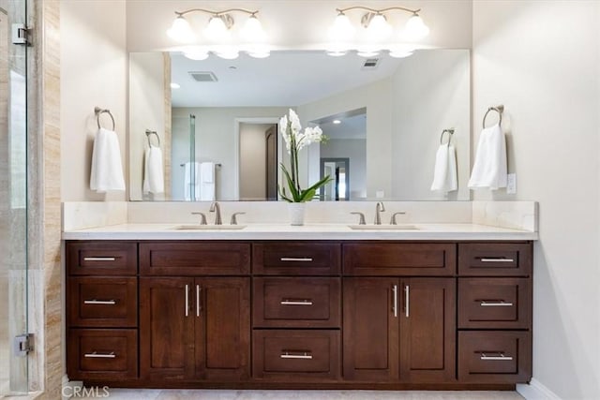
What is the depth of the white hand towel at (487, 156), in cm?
206.1
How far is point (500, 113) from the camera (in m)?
2.12
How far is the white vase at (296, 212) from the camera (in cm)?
227.0
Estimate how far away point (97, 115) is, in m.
2.17
